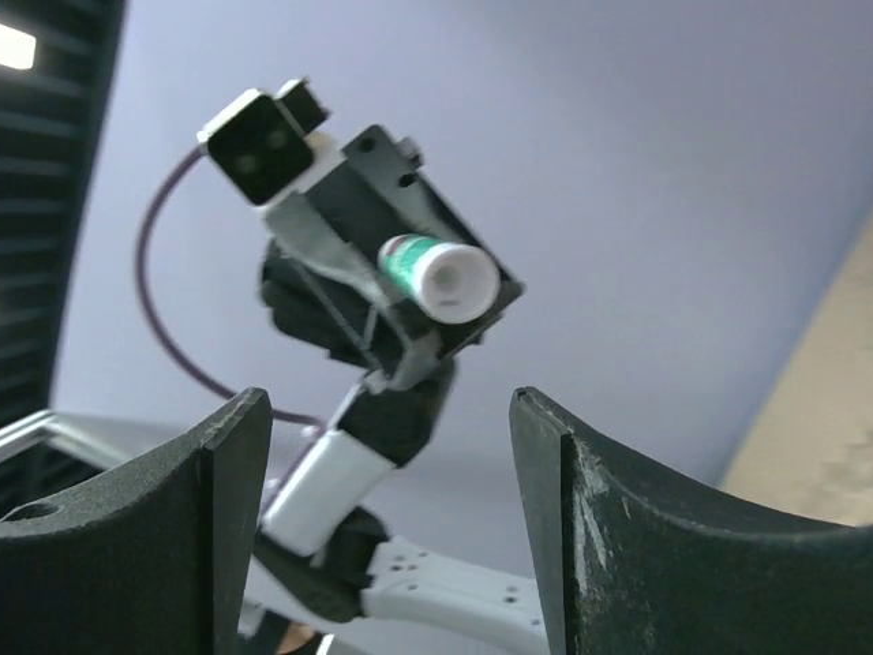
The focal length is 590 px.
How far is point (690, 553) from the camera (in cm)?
6.1
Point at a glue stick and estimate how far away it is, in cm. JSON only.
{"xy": [444, 272], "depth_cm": 14.8}
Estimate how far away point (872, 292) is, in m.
0.55
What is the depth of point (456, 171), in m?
0.73
